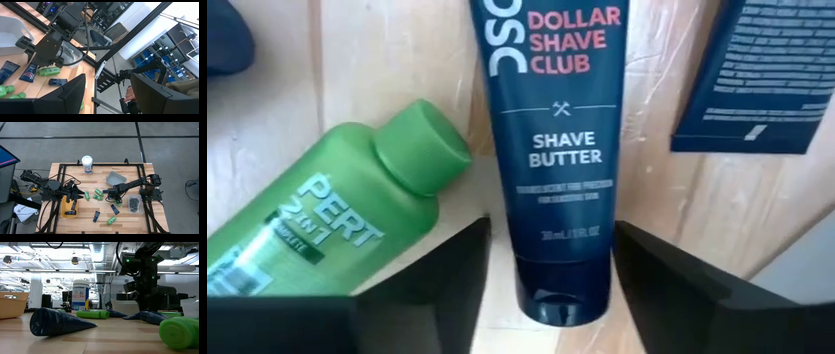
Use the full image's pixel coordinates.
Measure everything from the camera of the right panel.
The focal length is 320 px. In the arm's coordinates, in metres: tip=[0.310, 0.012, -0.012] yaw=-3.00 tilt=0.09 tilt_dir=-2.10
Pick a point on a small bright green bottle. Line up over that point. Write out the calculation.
Small bright green bottle: pixel (326, 212)
Going straight down, the gripper lands at: (553, 235)
Error right in the image ≈ -0.060 m
Error up in the image ≈ 0.018 m
Image right, in the arm's axes = (cos(yaw), sin(yaw)) = (cos(-3.00), sin(-3.00)) = (-0.990, -0.141)
Image up, in the arm's axes = (-sin(yaw), cos(yaw)) = (0.141, -0.990)
Move = error right · image right + error up · image up = -0.060 · (-0.990, -0.141) + 0.018 · (0.141, -0.990) = (0.062, -0.009) m
Goal = tip + move = (0.310, 0.012) + (0.062, -0.009) = (0.372, 0.003) m
Length of the move = √(0.062² + (-0.009)²) = 0.063 m
Lined up before the move (within 0.02 m)? 0.063 ≥ 0.02, so no
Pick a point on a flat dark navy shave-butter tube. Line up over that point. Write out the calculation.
Flat dark navy shave-butter tube: pixel (549, 148)
Going straight down, the gripper lands at: (553, 235)
Error right in the image ≈ -0.004 m
Error up in the image ≈ 0.033 m
Image right, in the arm's axes = (cos(yaw), sin(yaw)) = (cos(-3.00), sin(-3.00)) = (-0.990, -0.141)
Image up, in the arm's axes = (-sin(yaw), cos(yaw)) = (0.141, -0.990)
Move = error right · image right + error up · image up = -0.004 · (-0.990, -0.141) + 0.033 · (0.141, -0.990) = (0.009, -0.032) m
Goal = tip + move = (0.310, 0.012) + (0.009, -0.032) = (0.319, -0.020) m
Length of the move = √(0.009² + (-0.032)²) = 0.033 m
Lined up before the move (within 0.02 m)? 0.033 ≥ 0.02, so no
